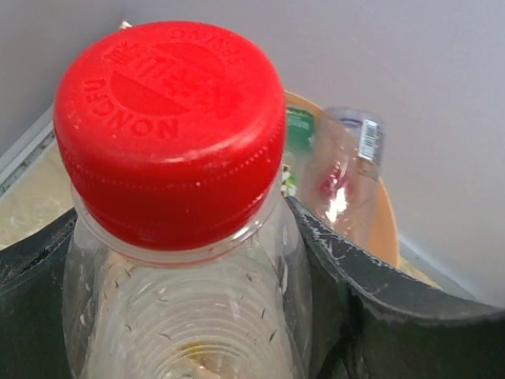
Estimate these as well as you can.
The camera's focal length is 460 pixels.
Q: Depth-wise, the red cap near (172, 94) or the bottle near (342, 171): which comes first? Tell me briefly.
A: The red cap is closest.
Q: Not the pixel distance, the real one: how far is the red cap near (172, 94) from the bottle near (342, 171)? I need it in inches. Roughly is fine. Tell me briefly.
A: It comes to 11 inches.
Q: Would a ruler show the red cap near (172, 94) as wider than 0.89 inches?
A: yes
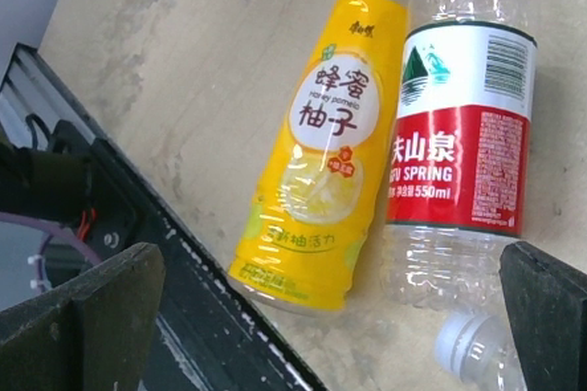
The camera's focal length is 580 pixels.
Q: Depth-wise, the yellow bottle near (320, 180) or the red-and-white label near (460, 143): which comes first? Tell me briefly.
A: The red-and-white label is closest.
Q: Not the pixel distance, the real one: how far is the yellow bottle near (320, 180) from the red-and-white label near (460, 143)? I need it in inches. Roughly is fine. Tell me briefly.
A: It comes to 3 inches.
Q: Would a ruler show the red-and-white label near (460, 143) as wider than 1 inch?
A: yes
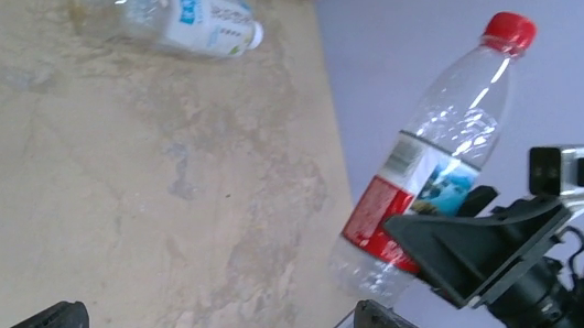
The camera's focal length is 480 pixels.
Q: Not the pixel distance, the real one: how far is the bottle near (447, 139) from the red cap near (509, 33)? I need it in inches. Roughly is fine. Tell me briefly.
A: It comes to 3 inches.
